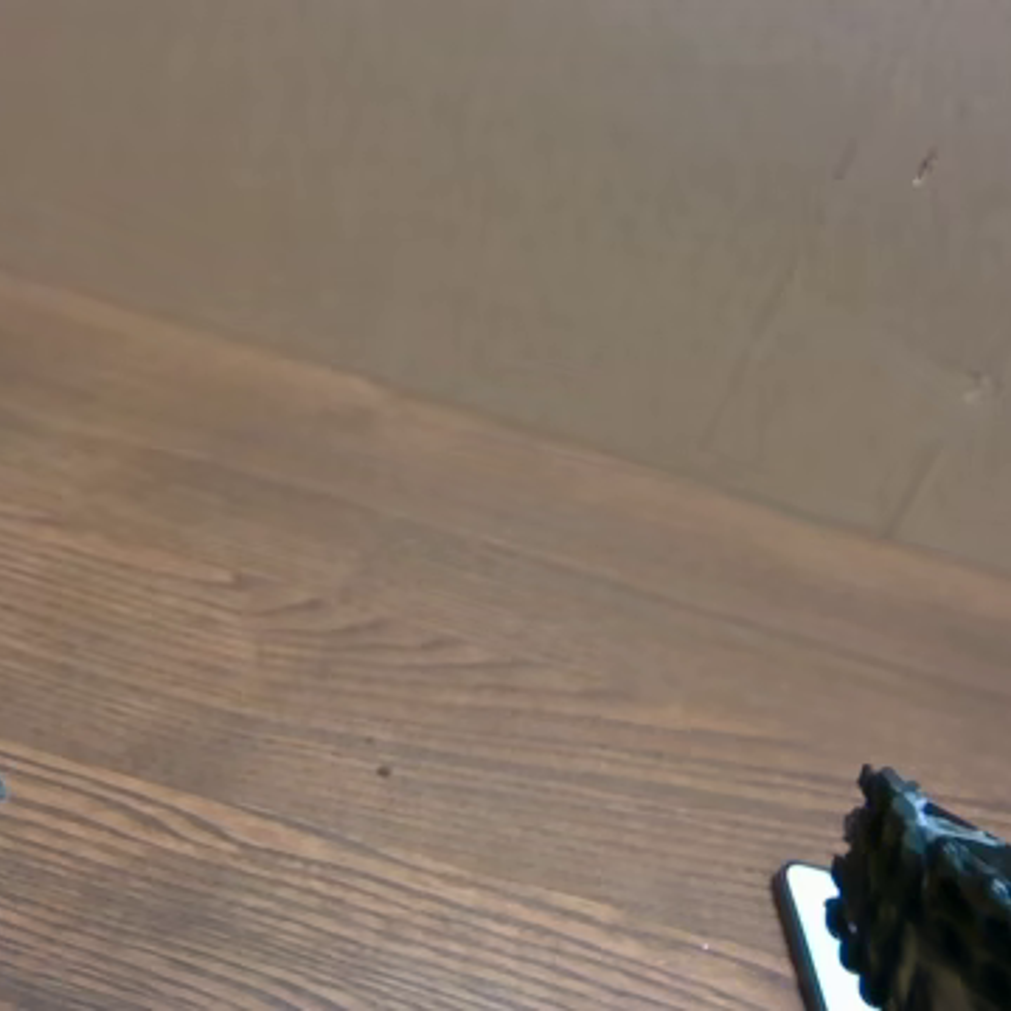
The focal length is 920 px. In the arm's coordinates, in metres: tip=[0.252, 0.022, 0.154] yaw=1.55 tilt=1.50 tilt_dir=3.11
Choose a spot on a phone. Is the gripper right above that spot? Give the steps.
Phone: pixel (804, 886)
Where the gripper would land: below the image
Gap right in the image ≈ 0.192 m
Gap up in the image ≈ 0.151 m
Image right, in the arm's axes = (cos(yaw), sin(yaw)) = (cos(1.55), sin(1.55)) = (0.021, 1.000)
Image up, in the arm's axes = (-sin(yaw), cos(yaw)) = (-1.000, 0.021)
Move = gap right × image right + gap up × image up = 0.192 × (0.021, 1.000) + 0.151 × (-1.000, 0.021) = (-0.147, 0.195) m
Target = tip + move = (0.252, 0.022) + (-0.147, 0.195) = (0.105, 0.217) m
Distance to move = √((-0.147)² + 0.195²) = 0.244 m
Lined up (within 0.02 m)? 0.244 ≥ 0.02, so no
